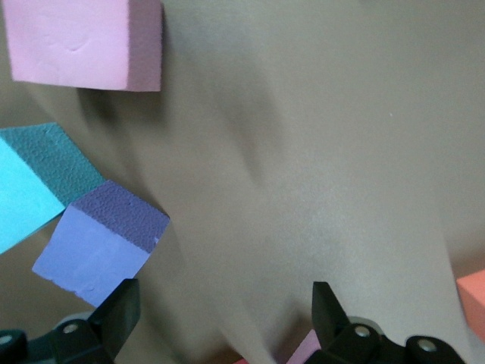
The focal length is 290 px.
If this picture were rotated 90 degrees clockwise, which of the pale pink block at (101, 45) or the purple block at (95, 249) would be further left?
the purple block
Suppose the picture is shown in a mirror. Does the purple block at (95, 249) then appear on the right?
yes
